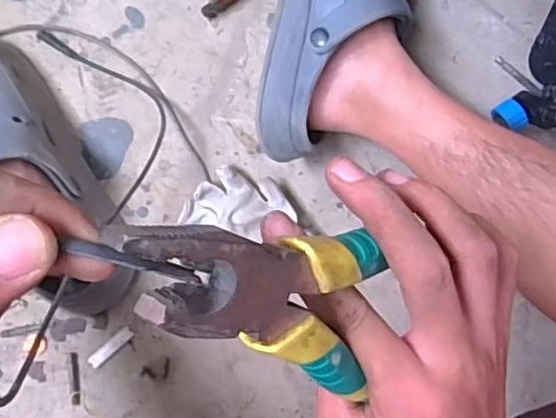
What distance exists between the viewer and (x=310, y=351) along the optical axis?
0.623ft

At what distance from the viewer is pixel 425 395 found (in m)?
0.202

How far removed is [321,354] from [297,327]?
1.5 cm

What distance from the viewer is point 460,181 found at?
421 mm

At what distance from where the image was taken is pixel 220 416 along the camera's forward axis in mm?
564

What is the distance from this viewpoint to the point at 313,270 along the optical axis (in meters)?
0.184

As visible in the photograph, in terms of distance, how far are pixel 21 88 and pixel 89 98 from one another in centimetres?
5.8

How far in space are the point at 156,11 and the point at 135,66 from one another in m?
0.059

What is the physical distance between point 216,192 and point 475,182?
24.5 centimetres

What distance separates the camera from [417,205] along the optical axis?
0.717 feet

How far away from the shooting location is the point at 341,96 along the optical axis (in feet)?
1.608

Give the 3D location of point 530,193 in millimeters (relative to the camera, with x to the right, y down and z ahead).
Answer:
(177, -11, 381)

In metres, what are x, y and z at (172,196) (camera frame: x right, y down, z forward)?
(-0.099, -0.013, 0.576)

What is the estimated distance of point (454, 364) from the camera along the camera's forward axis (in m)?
0.208

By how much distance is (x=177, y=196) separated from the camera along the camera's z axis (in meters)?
0.574

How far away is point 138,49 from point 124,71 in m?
0.025

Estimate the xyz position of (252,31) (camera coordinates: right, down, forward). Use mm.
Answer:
(-23, -178, 573)
